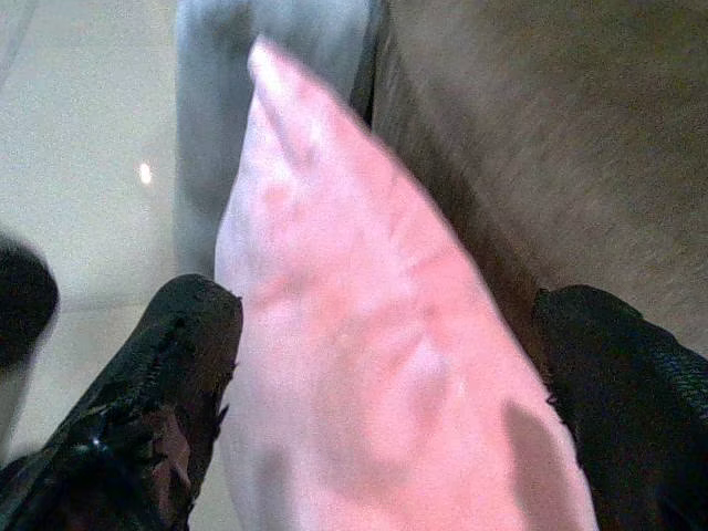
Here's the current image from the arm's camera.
Q1. Say the depth of the spot at column 541, row 216. (in metres) Roughly is fine. Just the number.
A1. 0.17

Q2. what is distance of the spot at column 403, row 408 to the camera
(in metres) Roughly is fine. Just the number.
A2. 0.16

Q3. Along the viewing direction, how far away is the spot at column 334, row 239? (in metres) Roughly is fine. Just the number.
A3. 0.20

Q4. Taking 0.03 m as the threshold, is the spot at column 193, row 326 beyond it from the camera?
A4. yes

Q5. Checking: how far is the spot at column 180, row 316 from my camera right now? (in metres) Roughly is fine. Just the number.
A5. 0.08

